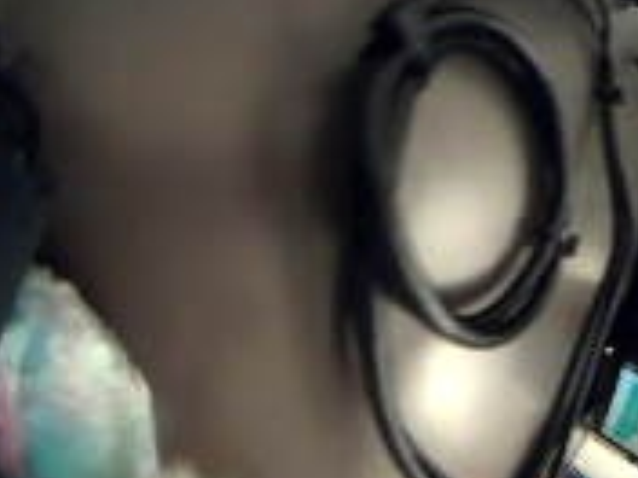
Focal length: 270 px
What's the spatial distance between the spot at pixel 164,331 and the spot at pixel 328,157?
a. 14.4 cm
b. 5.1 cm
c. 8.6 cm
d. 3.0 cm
b

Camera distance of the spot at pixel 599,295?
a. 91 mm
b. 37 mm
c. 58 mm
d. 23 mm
c

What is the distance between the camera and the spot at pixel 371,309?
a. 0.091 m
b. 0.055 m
b

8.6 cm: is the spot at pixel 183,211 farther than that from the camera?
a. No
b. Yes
a

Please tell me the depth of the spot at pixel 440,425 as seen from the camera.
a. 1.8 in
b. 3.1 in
b

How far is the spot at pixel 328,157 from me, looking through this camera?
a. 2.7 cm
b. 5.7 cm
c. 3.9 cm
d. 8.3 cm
b

